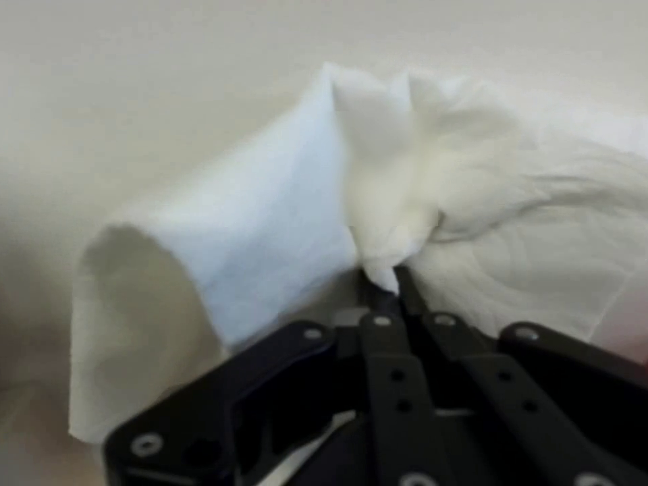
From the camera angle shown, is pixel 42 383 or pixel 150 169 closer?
pixel 150 169

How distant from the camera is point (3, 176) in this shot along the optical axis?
6.04 inches

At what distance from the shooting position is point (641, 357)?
19.5 cm

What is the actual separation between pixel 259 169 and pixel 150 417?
7.4 centimetres

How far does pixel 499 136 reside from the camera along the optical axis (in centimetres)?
15.3

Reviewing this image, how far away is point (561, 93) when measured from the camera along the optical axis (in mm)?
155

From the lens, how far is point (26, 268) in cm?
16.7

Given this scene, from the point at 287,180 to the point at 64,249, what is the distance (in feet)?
0.276

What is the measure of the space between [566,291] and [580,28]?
0.264ft

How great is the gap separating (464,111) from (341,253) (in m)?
0.056

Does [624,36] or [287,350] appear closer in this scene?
[287,350]

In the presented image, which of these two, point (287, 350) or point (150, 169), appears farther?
point (150, 169)

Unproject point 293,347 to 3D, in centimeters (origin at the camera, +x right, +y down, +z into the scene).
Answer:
(-0.7, 2.4, 11.4)

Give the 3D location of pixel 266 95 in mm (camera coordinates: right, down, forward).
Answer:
(-17, -45, 149)

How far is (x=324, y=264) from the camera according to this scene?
15.5 centimetres

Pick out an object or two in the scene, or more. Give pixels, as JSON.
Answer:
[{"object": "napkin", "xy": [269, 250]}]

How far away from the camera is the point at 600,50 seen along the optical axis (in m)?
0.150

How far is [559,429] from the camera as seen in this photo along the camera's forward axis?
0.274 feet
